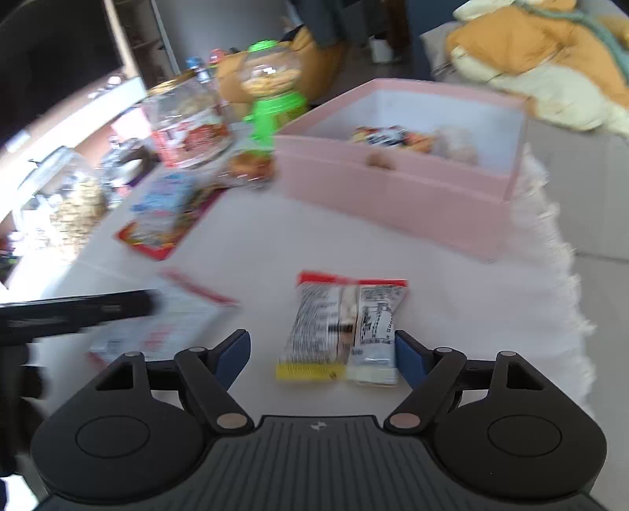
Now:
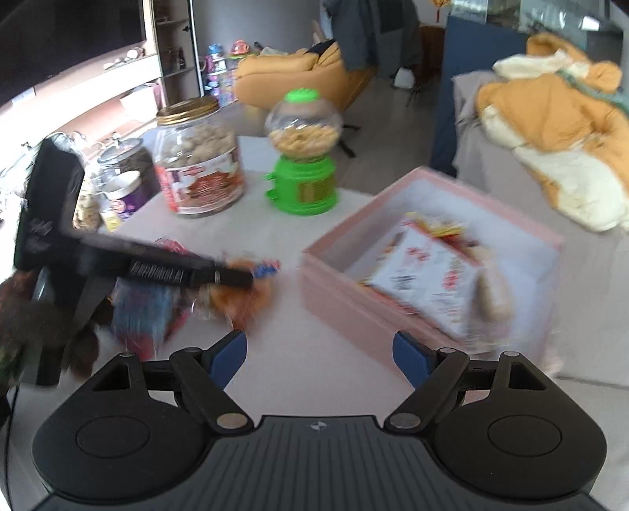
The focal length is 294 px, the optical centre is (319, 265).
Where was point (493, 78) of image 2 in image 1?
[457, 25]
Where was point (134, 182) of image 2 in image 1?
[137, 167]
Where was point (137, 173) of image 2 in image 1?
[138, 161]
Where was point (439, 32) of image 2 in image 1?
[400, 1]
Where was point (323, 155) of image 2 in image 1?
[291, 88]
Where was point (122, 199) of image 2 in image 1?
[128, 184]
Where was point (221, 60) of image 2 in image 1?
[202, 71]
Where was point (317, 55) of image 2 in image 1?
[290, 42]
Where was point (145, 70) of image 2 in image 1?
[130, 94]
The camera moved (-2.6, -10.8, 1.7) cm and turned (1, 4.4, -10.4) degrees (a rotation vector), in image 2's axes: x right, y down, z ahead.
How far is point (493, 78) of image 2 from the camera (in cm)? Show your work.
Match in image 1: (457, 25)
Lens distortion: too large to triangulate
Depth by eye: about 83.8 cm
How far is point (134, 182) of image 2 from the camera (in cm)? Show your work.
Match in image 1: (137, 167)
Lens distortion: too large to triangulate
Depth by eye: about 46.2 cm
